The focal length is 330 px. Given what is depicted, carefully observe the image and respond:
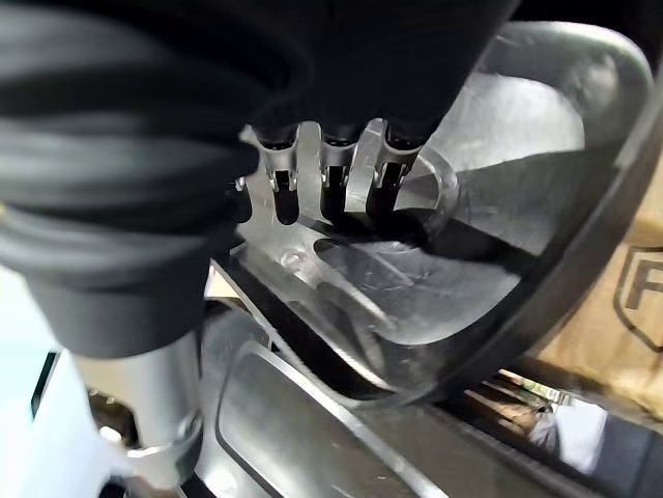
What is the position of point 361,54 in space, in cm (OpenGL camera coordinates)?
(0.9, 4.0, -6.3)

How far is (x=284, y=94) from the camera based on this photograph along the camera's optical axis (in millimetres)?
66

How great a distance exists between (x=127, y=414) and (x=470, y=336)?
0.091 m

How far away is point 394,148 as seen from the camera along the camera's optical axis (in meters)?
0.118

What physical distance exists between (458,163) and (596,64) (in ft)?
0.188

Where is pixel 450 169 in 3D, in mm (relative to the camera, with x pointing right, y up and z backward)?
(59, 42, -144)

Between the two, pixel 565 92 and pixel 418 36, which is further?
pixel 565 92

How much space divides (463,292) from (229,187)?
0.091 meters

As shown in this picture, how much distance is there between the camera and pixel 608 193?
0.079 metres

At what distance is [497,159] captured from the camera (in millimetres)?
134

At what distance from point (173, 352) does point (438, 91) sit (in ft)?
0.285

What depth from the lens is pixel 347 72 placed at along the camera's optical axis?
6.7 cm

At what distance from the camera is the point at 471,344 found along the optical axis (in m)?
0.112

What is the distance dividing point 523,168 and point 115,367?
148 mm

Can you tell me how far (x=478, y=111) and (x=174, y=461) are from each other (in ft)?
0.543

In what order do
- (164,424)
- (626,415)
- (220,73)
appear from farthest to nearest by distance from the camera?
(626,415)
(164,424)
(220,73)

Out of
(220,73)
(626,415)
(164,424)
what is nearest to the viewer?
(220,73)

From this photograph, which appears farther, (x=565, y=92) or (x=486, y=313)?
(x=565, y=92)

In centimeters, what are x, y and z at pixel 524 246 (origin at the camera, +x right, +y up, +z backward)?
(5.5, 0.5, -8.6)

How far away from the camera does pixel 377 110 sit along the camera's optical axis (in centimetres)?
8.5

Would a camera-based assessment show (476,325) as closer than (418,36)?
No

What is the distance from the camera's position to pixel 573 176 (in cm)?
11.8

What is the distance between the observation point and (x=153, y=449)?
0.072 m
